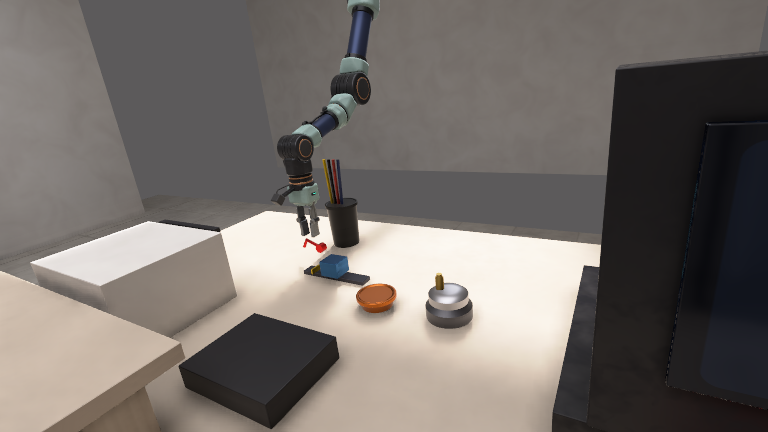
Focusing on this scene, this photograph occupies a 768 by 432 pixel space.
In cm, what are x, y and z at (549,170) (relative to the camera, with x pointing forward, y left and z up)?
(503.8, -211.1, 58.0)

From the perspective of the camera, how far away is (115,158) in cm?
491.3

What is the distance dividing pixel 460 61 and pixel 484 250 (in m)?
4.580

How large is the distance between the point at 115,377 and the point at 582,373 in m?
0.653

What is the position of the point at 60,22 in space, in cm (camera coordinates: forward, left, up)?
(433.3, 355.0, 212.3)

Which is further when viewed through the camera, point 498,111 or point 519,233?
point 498,111

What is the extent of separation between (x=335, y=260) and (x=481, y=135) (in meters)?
4.670

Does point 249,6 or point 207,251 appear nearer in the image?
point 207,251

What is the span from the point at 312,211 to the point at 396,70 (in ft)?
16.422

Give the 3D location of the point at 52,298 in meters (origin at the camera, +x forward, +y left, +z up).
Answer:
(0.785, 0.659, -0.164)

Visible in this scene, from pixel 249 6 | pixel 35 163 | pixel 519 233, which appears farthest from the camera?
pixel 249 6

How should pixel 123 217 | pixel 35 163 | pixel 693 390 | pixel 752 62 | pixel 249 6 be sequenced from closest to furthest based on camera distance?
pixel 752 62 < pixel 693 390 < pixel 35 163 < pixel 123 217 < pixel 249 6

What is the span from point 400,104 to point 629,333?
18.438ft

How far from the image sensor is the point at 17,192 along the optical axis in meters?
4.135

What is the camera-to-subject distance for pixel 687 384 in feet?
1.317

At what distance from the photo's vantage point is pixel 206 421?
640 millimetres

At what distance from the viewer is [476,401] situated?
2.042ft

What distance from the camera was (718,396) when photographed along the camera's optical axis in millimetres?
391

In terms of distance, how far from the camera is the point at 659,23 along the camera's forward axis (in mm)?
4033

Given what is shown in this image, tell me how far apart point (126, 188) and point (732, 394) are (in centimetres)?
593.8

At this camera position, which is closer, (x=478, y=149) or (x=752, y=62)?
(x=752, y=62)

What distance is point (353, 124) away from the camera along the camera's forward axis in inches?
247.54

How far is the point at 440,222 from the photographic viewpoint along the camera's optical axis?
12.458ft
